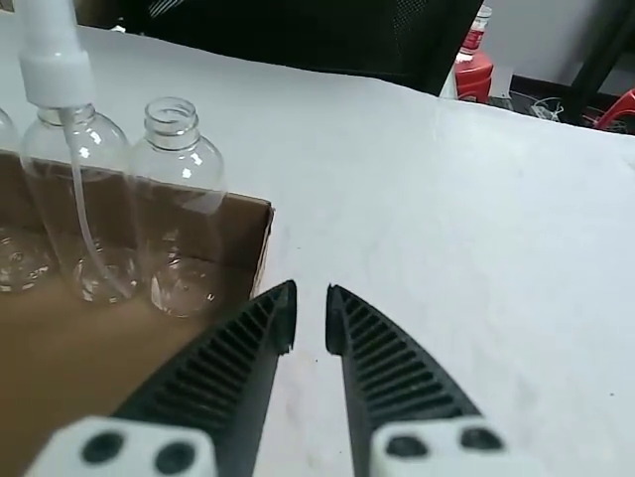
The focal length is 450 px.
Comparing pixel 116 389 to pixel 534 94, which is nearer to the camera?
pixel 116 389

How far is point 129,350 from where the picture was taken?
230mm

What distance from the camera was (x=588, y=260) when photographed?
34.5 centimetres

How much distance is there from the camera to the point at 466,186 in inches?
15.42

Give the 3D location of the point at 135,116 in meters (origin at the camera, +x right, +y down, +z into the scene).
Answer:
(-0.165, -0.105, 0.386)

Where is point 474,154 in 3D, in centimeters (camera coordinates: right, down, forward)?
(14.3, -8.1, 43.3)

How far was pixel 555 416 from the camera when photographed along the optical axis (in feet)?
0.802

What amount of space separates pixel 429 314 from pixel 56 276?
21.9 cm

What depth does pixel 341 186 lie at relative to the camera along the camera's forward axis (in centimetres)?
36.2

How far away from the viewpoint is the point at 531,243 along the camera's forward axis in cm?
34.8

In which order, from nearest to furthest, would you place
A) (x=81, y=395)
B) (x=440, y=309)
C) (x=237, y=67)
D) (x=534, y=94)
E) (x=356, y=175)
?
(x=81, y=395)
(x=440, y=309)
(x=356, y=175)
(x=237, y=67)
(x=534, y=94)

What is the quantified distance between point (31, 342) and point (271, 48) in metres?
0.441

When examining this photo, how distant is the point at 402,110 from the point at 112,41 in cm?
31.9

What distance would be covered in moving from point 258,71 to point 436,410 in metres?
0.465

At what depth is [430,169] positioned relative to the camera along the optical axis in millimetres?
403

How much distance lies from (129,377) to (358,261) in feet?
0.505

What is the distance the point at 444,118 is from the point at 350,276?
264mm

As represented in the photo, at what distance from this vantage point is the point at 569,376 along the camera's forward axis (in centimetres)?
26.5

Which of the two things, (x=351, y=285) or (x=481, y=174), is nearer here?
(x=351, y=285)

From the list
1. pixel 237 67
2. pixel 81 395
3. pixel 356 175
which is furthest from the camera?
pixel 237 67

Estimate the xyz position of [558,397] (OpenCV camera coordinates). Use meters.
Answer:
(0.130, 0.090, 0.253)

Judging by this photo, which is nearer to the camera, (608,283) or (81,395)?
(81,395)

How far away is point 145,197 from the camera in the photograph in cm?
18.3
